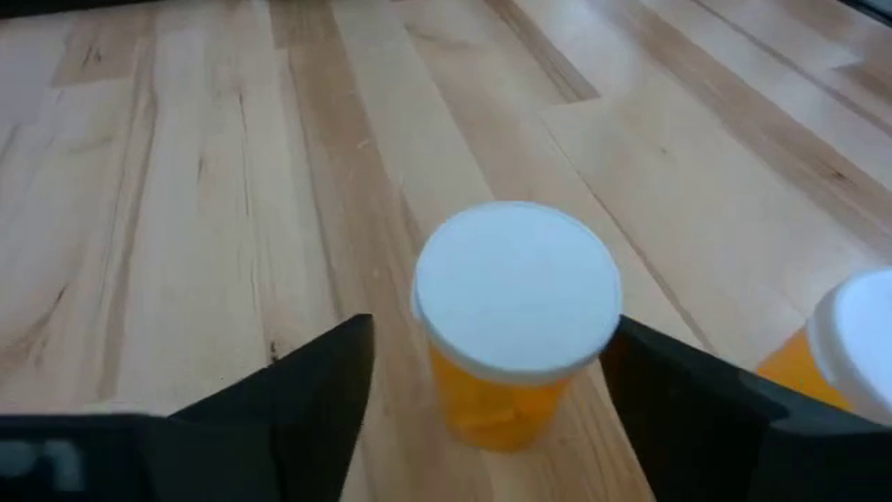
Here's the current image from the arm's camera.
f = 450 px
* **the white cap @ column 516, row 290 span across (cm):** 4.3
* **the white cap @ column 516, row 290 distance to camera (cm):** 9.5
